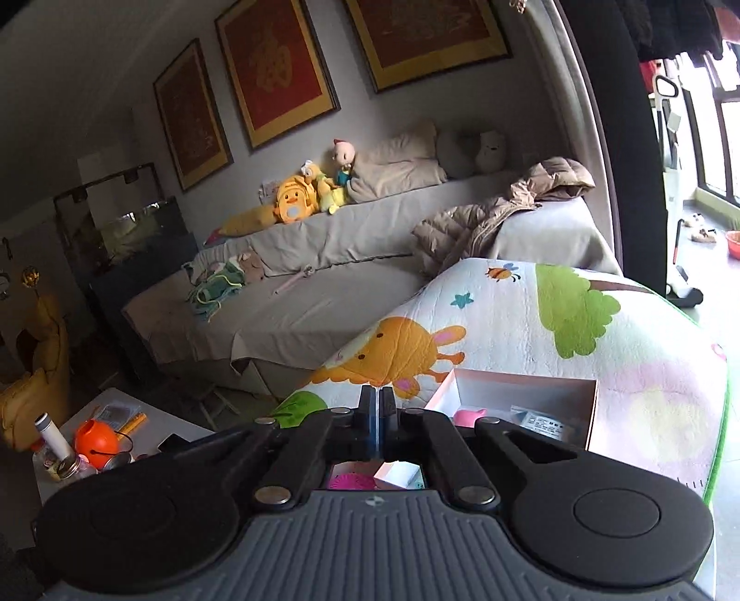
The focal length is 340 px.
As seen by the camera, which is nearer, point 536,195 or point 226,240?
point 536,195

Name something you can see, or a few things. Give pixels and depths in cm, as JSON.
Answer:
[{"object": "brown jacket", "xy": [498, 207], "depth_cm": 84.1}, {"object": "side table", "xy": [138, 430], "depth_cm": 86.5}, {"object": "grey sofa", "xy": [323, 259], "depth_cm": 176.5}, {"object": "box", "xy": [523, 402], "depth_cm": 39.2}]

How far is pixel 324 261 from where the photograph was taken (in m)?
1.77

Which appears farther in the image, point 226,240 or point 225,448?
point 226,240

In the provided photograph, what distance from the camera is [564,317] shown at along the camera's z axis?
0.52 metres

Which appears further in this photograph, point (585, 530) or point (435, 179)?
point (435, 179)

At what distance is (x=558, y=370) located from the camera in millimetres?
459

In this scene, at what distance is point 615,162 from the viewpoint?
83.1 centimetres

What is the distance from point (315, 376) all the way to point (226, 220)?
2.04 meters

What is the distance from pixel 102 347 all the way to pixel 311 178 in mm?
2146

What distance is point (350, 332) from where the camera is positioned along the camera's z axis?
1062 millimetres

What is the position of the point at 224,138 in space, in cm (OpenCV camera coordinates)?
(-101.8, -117.7, 196.5)

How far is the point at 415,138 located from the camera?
142.4cm

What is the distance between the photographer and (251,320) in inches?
55.21

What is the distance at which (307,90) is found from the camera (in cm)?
157.4

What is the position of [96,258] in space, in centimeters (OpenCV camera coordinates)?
(-215.8, -41.5, 201.1)

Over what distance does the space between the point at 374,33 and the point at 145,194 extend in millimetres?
2275

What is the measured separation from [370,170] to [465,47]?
2.487 ft
